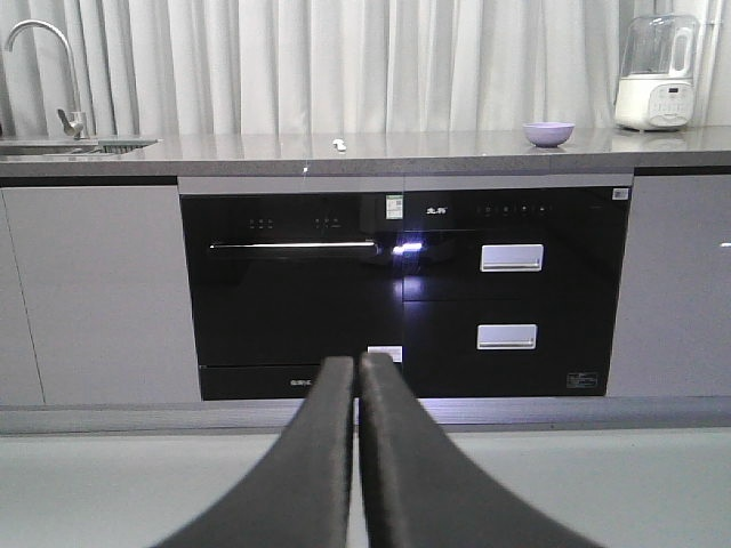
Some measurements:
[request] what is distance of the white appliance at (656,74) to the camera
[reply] 182.4 cm
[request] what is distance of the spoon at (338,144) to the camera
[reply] 164.8 cm
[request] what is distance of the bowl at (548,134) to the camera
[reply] 149.7 cm
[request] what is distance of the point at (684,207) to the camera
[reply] 147.1 cm
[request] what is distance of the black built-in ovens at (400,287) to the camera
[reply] 154.8 cm
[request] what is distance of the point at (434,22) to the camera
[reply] 190.5 cm
